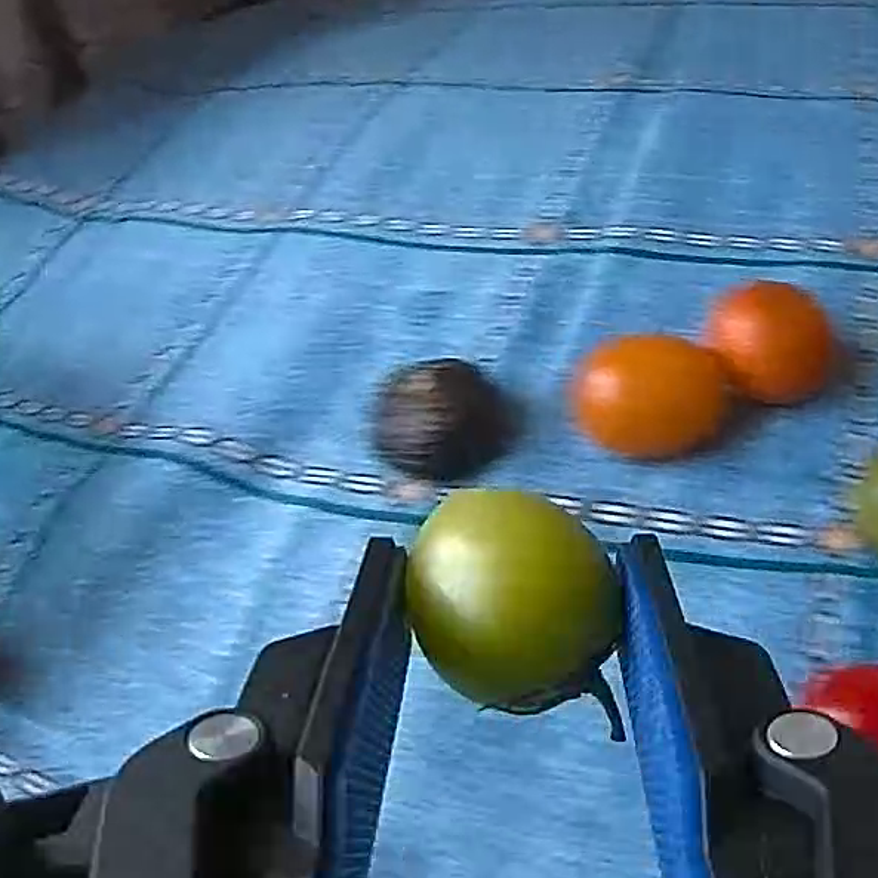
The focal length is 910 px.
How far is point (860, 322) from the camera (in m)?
0.289
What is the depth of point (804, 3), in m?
0.497
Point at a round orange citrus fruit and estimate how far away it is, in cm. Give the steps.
Location: (640, 393)
Opposite edges: (572, 397), (729, 397)
Span in the image = 729 - 572 = 157 px
Real span: about 4.5 cm
Distance from the camera = focal length * real span / span in the image = 910 * 4.5 / 157 = 26.1 cm
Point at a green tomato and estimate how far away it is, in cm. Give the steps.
Location: (508, 587)
Opposite edges: (420, 528), (595, 668)
Span in the image = sqrt((595 - 420)^2 + (668 - 528)^2) = 224 px
Real span: about 2.9 cm
Distance from the camera = focal length * real span / span in the image = 910 * 2.9 / 224 = 11.8 cm
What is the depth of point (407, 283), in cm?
34.6
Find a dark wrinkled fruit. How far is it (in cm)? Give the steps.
Location: (443, 419)
Opposite edges: (373, 420), (508, 420)
Span in the image = 508 - 373 = 135 px
Real span: about 4.0 cm
Distance from the camera = focal length * real span / span in the image = 910 * 4.0 / 135 = 27.0 cm
